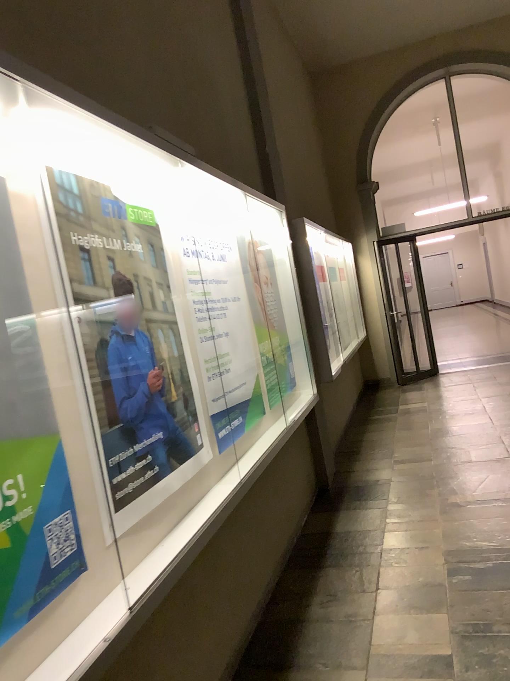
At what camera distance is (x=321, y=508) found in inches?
159

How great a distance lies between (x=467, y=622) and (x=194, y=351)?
1658 millimetres

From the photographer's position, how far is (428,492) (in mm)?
3941

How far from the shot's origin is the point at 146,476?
74.1 inches

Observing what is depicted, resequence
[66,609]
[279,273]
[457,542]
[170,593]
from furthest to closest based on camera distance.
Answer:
[279,273], [457,542], [170,593], [66,609]

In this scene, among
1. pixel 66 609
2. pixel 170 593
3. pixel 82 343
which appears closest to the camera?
pixel 66 609

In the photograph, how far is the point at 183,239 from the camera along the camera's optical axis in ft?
8.38

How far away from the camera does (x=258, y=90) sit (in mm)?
4379

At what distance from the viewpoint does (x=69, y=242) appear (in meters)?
1.69

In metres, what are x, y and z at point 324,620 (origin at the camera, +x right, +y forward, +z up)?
(0.33, 2.64, -1.34)

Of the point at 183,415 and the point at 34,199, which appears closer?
the point at 34,199

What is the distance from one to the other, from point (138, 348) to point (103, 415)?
0.31 metres

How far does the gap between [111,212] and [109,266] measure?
20 cm

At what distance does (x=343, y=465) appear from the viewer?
15.9 ft

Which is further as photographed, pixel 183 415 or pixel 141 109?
pixel 141 109

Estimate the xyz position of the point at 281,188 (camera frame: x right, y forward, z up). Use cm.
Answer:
(23, 462, 118)

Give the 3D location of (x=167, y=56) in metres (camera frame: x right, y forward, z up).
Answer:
(-0.44, 2.84, 1.39)

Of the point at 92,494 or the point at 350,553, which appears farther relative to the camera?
the point at 350,553

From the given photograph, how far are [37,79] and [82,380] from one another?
0.82 metres

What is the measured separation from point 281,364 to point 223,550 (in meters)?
1.57

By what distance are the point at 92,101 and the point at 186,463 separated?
1.37 m

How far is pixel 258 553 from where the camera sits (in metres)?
2.94

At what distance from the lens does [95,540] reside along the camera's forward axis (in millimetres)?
1566
